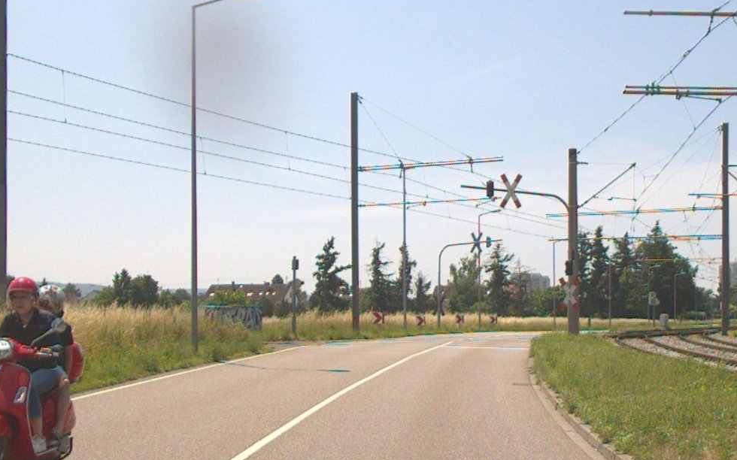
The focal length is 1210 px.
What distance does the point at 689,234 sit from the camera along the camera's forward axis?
74549mm

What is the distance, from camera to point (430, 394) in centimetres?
1993

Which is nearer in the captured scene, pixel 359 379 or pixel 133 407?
pixel 133 407

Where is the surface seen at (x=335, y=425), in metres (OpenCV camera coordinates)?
(-0.41, 2.31, 15.05)

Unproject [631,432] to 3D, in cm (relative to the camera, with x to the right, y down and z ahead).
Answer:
(275, 202, 1249)

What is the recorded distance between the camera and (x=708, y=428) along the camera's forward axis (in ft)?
37.4

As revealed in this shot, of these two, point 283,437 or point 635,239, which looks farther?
point 635,239

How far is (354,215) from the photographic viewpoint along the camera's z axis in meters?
56.4

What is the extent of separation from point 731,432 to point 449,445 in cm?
336

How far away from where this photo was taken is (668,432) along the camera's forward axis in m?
11.8

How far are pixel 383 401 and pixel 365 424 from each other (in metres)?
3.17

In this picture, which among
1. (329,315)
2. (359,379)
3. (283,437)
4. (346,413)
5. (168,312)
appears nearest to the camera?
(283,437)

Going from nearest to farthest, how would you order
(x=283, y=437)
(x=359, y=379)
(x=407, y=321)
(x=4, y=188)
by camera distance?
(x=283, y=437)
(x=359, y=379)
(x=4, y=188)
(x=407, y=321)

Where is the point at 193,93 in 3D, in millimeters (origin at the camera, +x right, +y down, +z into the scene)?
(-4274, -3170, 30358)

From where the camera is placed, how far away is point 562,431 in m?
14.4

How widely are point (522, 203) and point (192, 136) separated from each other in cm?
1884

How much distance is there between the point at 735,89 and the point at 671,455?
1818 centimetres

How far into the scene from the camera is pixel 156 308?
4433 cm

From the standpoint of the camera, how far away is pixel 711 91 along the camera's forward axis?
27.1m

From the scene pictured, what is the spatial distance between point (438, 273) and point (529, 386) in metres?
54.0

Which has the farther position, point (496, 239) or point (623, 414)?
point (496, 239)

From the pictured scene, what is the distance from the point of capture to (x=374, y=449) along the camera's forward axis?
12.5 meters

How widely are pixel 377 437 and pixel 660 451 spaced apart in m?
3.82
